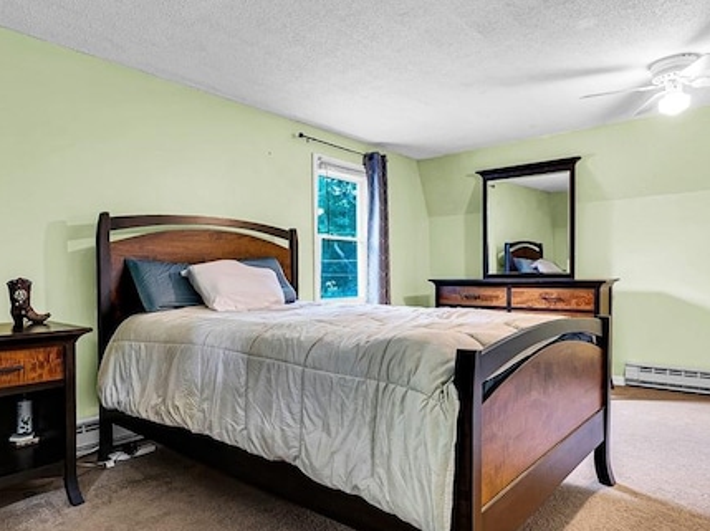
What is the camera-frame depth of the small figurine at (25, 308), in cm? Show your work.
Edges: (19, 277), (33, 325)
Physical span across the view ~ 23.3 cm
Apparent span = sqrt((33 - 19)**2 + (325 - 277)**2) = 50 px
Focal length ~ 490 px
Depth = focal length * physical span / apparent span = 490 * 23.3 / 50 = 228.3 cm
